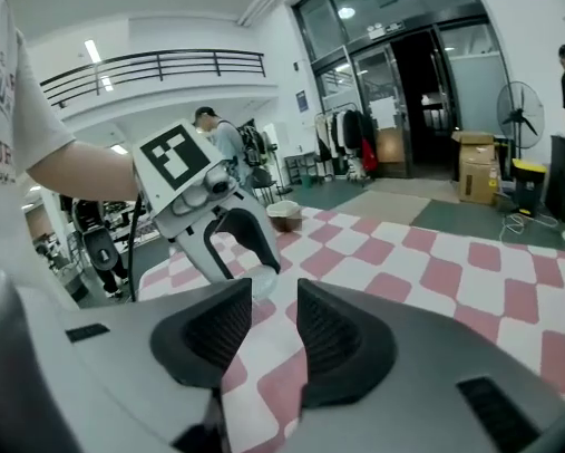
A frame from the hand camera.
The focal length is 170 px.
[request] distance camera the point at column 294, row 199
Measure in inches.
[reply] 125.3 in
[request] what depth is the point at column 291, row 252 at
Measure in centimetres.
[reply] 40.1 cm
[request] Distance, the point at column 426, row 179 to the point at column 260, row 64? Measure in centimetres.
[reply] 473.1 cm
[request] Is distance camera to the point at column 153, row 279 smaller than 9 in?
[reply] no
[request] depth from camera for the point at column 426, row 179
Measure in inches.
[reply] 94.5 in
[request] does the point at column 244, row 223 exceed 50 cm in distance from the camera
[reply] no
